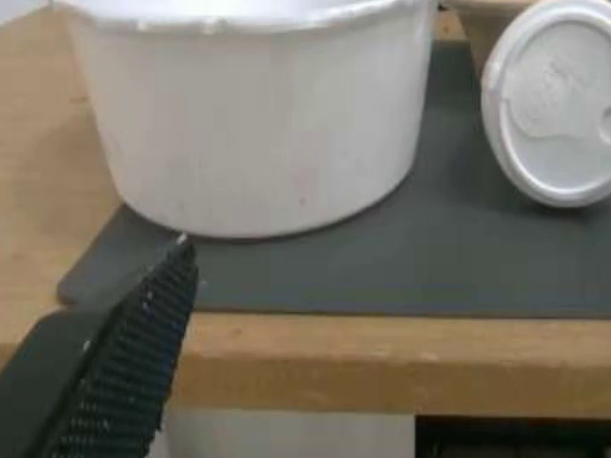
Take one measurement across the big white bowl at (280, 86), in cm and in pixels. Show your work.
Real span ~ 18.3 cm
Opposite edges: (91, 104), (428, 72)
Span in pixels = sqrt((428 - 91)**2 + (104 - 72)**2) = 339 px
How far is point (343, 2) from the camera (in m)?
0.45
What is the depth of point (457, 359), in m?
0.24
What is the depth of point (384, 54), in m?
0.29
